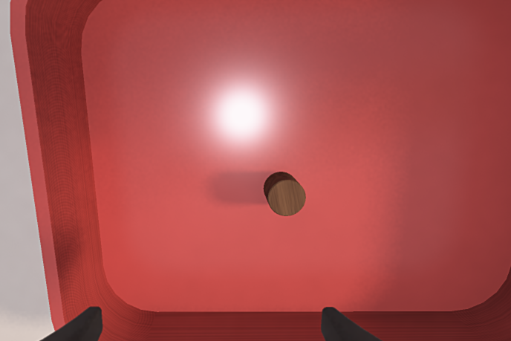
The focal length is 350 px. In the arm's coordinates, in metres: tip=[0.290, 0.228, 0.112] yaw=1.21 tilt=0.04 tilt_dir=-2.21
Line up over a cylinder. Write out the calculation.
Cylinder: pixel (284, 194)
Where the gripper would land: (218, 218)
Offset right in the image ≈ 0.039 m
Offset up in the image ≈ 0.024 m
Image right, in the arm's axes = (cos(yaw), sin(yaw)) = (cos(1.21), sin(1.21)) = (0.353, 0.936)
Image up, in the arm's axes = (-sin(yaw), cos(yaw)) = (-0.936, 0.353)
Move = offset right × image right + offset up × image up = 0.039 × (0.353, 0.936) + 0.024 × (-0.936, 0.353) = (-0.009, 0.045) m
Goal = tip + move = (0.290, 0.228) + (-0.009, 0.045) = (0.281, 0.273) m
Distance to move = √((-0.009)² + 0.045²) = 0.046 m
Already lined up (within 0.02 m)? 0.046 ≥ 0.02, so no
